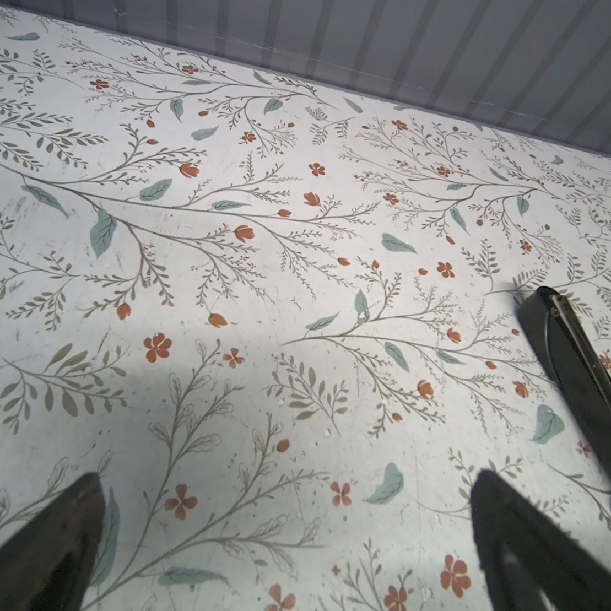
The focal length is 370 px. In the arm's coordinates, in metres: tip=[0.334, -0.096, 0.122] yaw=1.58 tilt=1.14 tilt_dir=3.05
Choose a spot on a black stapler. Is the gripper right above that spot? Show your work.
Black stapler: pixel (604, 418)
Where the gripper would land: (234, 540)
Gap right in the image ~ 0.238 m
Gap up in the image ~ 0.063 m
Image right, in the arm's axes = (cos(yaw), sin(yaw)) = (cos(1.58), sin(1.58)) = (-0.009, 1.000)
Image up, in the arm's axes = (-sin(yaw), cos(yaw)) = (-1.000, -0.009)
Move = gap right * image right + gap up * image up = 0.238 * (-0.009, 1.000) + 0.063 * (-1.000, -0.009) = (-0.065, 0.237) m
Target = tip + move = (0.334, -0.096) + (-0.065, 0.237) = (0.269, 0.141) m
Length of the move = sqrt((-0.065)**2 + 0.237**2) = 0.246 m
Lined up (within 0.02 m)? 0.246 >= 0.02, so no
